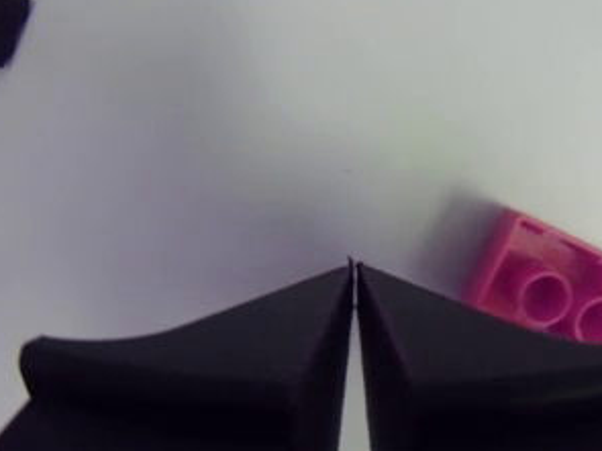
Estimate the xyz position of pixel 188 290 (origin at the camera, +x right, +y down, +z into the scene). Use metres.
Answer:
(-0.036, 0.021, 0.145)

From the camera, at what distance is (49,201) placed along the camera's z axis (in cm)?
16.0

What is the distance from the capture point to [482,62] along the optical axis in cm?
11.2

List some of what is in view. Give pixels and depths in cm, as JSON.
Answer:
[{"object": "red brick", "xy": [596, 296], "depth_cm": 9.2}]

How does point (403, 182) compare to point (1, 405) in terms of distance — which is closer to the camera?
point (403, 182)

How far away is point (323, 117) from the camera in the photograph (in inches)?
4.96

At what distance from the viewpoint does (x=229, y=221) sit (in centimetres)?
13.8

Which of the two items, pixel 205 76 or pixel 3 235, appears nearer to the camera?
pixel 205 76

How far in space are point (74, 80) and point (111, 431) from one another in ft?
0.447

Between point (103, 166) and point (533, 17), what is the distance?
14.4 cm

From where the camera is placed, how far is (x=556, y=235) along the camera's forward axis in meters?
0.095

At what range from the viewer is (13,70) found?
6.36 inches

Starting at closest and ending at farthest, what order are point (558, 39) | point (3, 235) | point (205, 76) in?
point (558, 39), point (205, 76), point (3, 235)

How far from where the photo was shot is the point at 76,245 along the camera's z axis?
15.7 centimetres

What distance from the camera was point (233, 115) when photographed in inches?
5.26

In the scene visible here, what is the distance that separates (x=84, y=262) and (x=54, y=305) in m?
0.028

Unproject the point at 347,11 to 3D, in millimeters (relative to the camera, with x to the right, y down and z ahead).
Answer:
(12, -60, 121)

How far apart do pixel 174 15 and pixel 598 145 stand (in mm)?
135
